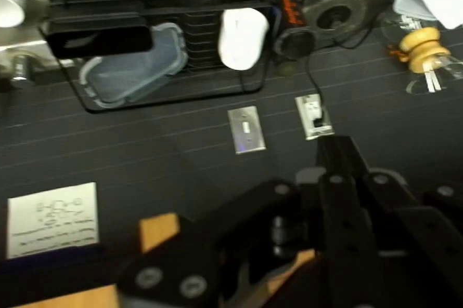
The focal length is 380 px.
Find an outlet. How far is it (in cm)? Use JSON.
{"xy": [314, 116], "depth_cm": 92.1}
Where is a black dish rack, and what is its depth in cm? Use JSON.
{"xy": [206, 38], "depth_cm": 81.2}
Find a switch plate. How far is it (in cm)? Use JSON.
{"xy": [246, 130], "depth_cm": 89.5}
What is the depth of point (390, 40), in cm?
102.5
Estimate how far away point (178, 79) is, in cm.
94.5
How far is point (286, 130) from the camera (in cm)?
90.1
